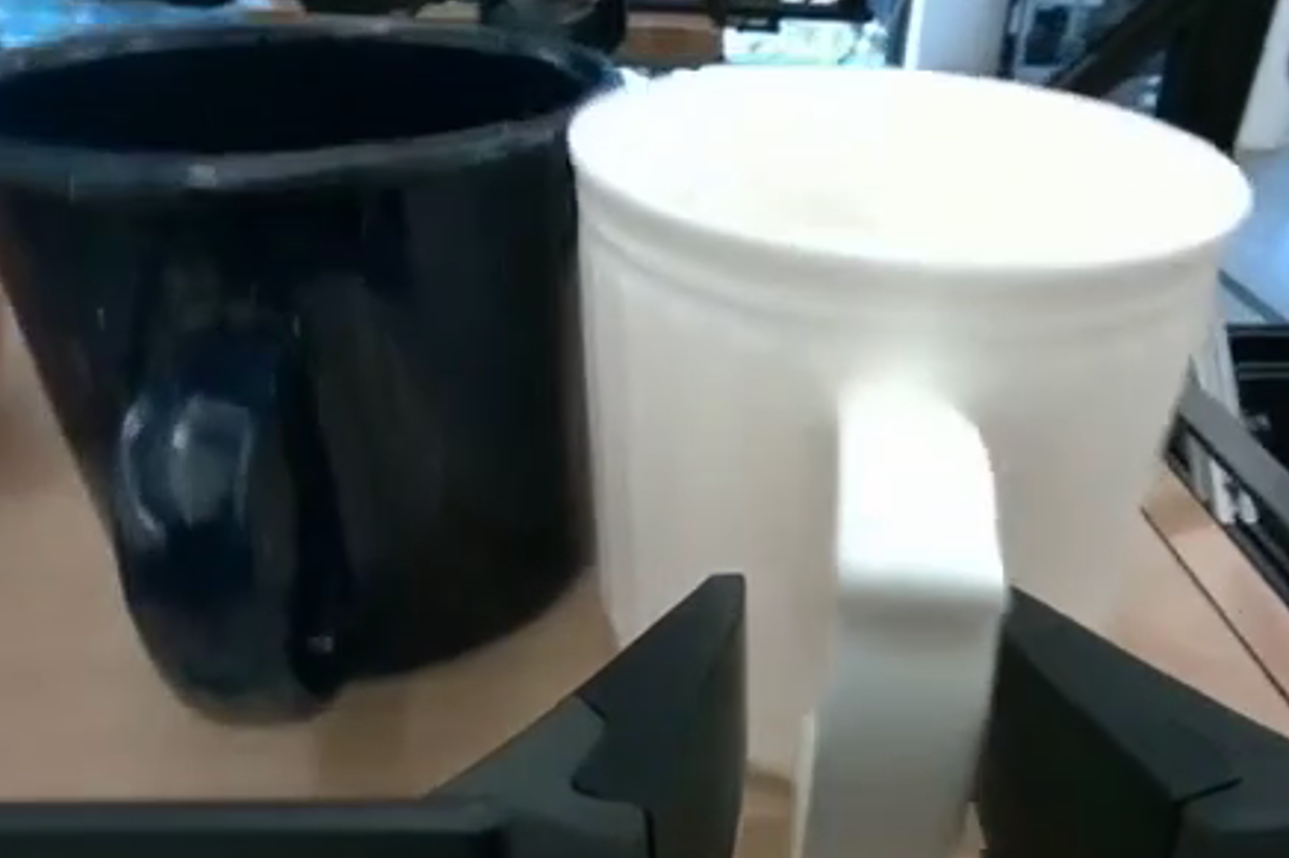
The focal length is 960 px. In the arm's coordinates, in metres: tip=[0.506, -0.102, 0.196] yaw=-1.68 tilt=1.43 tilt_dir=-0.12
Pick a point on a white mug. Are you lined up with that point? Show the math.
White mug: at (865, 334)
Where the gripper would land if lowered straight down: (841, 612)
Offset right in the image ≈ -0.001 m
Offset up in the image ≈ 0.000 m
Image right, in the arm's axes = (cos(yaw), sin(yaw)) = (cos(-1.68), sin(-1.68)) = (-0.109, -0.994)
Image up, in the arm's axes = (-sin(yaw), cos(yaw)) = (0.994, -0.109)
Move = offset right × image right + offset up × image up = -0.001 × (-0.109, -0.994) + 0.000 × (0.994, -0.109) = (0.000, 0.001) m
Target = tip + move = (0.506, -0.102) + (0.000, 0.001) = (0.506, -0.101) m
Distance to move = √(0.000² + 0.001²) = 0.001 m
Lined up (within 0.02 m)? 0.001 < 0.02, so yes
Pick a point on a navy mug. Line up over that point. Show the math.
Navy mug: at (266, 196)
Where the gripper would land if lowered straight down: (841, 612)
Offset right in the image ≈ -0.069 m
Offset up in the image ≈ 0.022 m
Image right, in the arm's axes = (cos(yaw), sin(yaw)) = (cos(-1.68), sin(-1.68)) = (-0.109, -0.994)
Image up, in the arm's axes = (-sin(yaw), cos(yaw)) = (0.994, -0.109)
Move = offset right × image right + offset up × image up = -0.069 × (-0.109, -0.994) + 0.022 × (0.994, -0.109) = (0.029, 0.066) m
Target = tip + move = (0.506, -0.102) + (0.029, 0.066) = (0.535, -0.036) m
Distance to move = √(0.029² + 0.066²) = 0.072 m
Already lined up (within 0.02 m)? 0.072 ≥ 0.02, so no
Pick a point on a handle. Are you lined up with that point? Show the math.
Handle: at (228, 552)
Where the gripper would land if lowered straight down: (841, 612)
Offset right in the image ≈ -0.068 m
Offset up in the image ≈ -0.002 m
Image right, in the arm's axes = (cos(yaw), sin(yaw)) = (cos(-1.68), sin(-1.68)) = (-0.109, -0.994)
Image up, in the arm's axes = (-sin(yaw), cos(yaw)) = (0.994, -0.109)
Move = offset right × image right + offset up × image up = -0.068 × (-0.109, -0.994) + (-0.002) × (0.994, -0.109) = (0.005, 0.068) m
Target = tip + move = (0.506, -0.102) + (0.005, 0.068) = (0.511, -0.034) m
Distance to move = √(0.005² + 0.068²) = 0.068 m
Lined up (within 0.02 m)? 0.068 ≥ 0.02, so no
